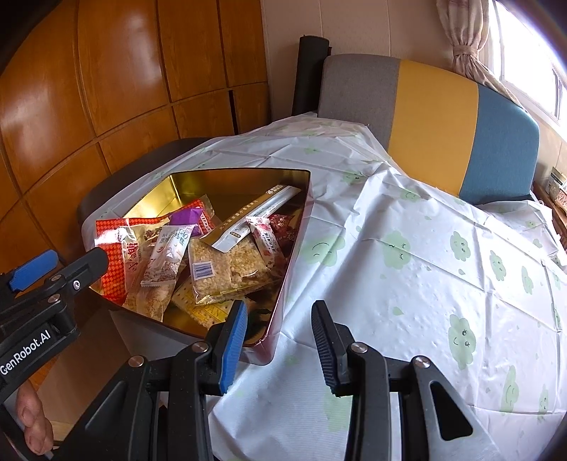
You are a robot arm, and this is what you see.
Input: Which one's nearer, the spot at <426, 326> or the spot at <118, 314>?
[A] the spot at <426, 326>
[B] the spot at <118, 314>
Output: A
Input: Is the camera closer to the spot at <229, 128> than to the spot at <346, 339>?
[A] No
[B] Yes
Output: A
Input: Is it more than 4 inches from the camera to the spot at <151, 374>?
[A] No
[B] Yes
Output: A
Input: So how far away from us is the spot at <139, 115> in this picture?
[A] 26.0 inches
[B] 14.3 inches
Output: A
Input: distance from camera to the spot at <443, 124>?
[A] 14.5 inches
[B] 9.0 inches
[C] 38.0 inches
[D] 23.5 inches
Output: D
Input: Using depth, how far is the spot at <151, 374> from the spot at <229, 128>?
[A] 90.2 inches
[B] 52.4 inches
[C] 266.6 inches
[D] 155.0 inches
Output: B
